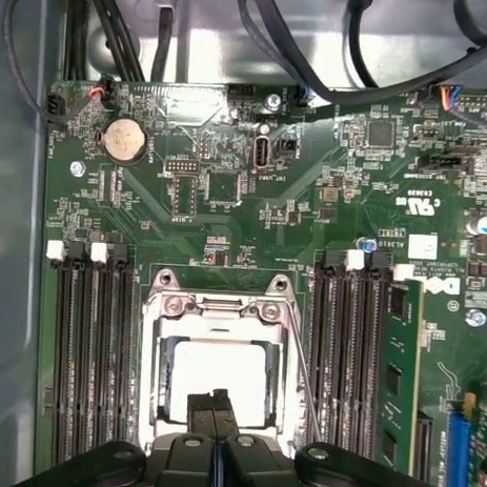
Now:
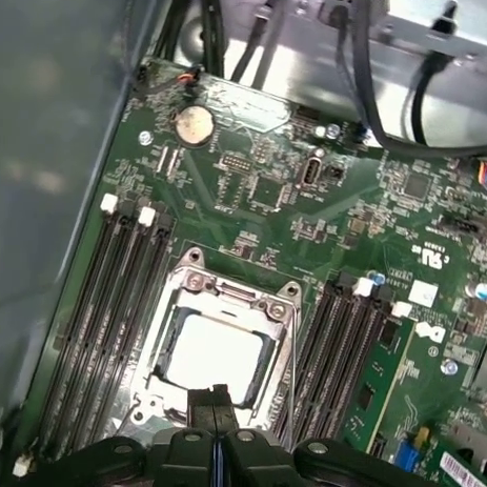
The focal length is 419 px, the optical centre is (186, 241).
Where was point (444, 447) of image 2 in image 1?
out of view
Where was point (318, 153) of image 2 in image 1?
[262, 130]
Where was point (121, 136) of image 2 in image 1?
[52, 174]
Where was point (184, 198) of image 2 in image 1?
[137, 219]
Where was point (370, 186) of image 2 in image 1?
[331, 148]
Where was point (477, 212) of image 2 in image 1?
[454, 143]
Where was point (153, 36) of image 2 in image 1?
[58, 60]
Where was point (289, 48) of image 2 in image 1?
[204, 30]
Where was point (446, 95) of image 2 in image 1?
[383, 29]
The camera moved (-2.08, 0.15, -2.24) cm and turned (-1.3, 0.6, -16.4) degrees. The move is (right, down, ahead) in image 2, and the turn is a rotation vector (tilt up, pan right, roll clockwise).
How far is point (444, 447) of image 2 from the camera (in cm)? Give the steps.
Same point in image 1: out of view, so can't triangulate
Depth by eye ~ 19.7 cm
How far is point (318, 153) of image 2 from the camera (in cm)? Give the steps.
Same point in image 1: (262, 130)
Lens distortion: small
Without the rotation = (262, 130) rotated by (1.3, -0.6, 16.4) degrees = (288, 146)
Disparity in x = 288 - 318 = -30 px
Pixels from centre = 288 - 186 = 102 px
Depth = (focal length * move right - pixels from centre * move ahead) / disparity = (419 * (-2.08) - 102 * (-2.24)) / (-30) = (-871.52 - (-228.48)) / (-30) = -643.04 / (-30) = 21.4 cm
